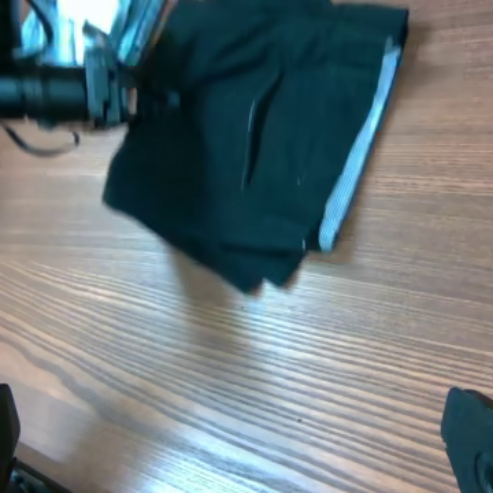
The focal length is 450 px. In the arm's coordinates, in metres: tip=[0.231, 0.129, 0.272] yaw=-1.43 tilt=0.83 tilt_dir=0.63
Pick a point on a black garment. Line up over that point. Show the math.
Black garment: at (244, 123)
Spot straight below the gripper: (412, 383)
Error right in the picture ≈ -0.135 m
Error up in the picture ≈ 0.249 m
Picture right, in the arm's axes = (cos(yaw), sin(yaw)) = (cos(-1.43), sin(-1.43)) = (0.140, -0.990)
Picture up, in the arm's axes = (-sin(yaw), cos(yaw)) = (0.990, 0.140)
Move = error right * picture right + error up * picture up = -0.135 * (0.140, -0.990) + 0.249 * (0.990, 0.140) = (0.228, 0.169) m
Goal = tip + move = (0.231, 0.129) + (0.228, 0.169) = (0.459, 0.298) m
Length of the move = sqrt(0.228^2 + 0.169^2) = 0.284 m
Lined up before moving (within 0.02 m)? 0.284 >= 0.02, so no
